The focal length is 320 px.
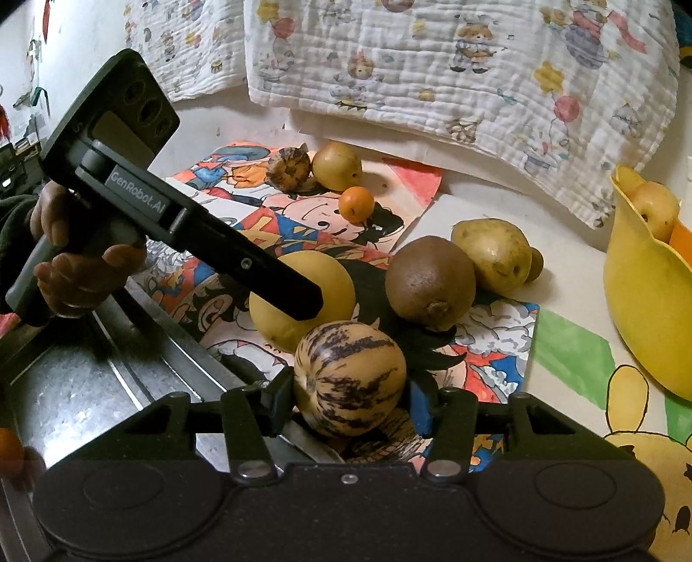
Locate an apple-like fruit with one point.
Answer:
[655,210]

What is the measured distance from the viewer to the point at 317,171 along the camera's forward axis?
13.05 inches

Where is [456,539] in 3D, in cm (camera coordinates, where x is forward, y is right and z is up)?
(3.7, 1.6, -3.7)

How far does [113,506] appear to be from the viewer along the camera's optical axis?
0.117 feet

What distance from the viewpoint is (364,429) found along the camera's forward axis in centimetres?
11.3

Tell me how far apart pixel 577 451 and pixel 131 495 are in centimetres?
8.9

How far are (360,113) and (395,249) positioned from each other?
0.167 metres

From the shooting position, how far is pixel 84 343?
0.185m

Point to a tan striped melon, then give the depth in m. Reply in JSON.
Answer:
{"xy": [349, 381], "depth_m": 0.109}

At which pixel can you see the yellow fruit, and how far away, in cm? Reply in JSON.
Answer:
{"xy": [336, 292], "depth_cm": 16.7}

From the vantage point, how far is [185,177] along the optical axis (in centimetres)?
38.6

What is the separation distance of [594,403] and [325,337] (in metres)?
0.171

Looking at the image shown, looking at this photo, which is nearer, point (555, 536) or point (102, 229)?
point (555, 536)

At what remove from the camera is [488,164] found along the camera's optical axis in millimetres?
294

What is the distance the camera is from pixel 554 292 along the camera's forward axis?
0.225m

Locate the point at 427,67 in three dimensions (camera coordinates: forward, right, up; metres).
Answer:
(0.251, 0.075, 0.225)

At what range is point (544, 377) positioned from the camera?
16.7 centimetres

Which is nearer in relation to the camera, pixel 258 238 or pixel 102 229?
pixel 102 229

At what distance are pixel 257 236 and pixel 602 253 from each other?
0.349 metres

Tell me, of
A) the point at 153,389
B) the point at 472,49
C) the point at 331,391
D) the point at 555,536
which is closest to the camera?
the point at 555,536
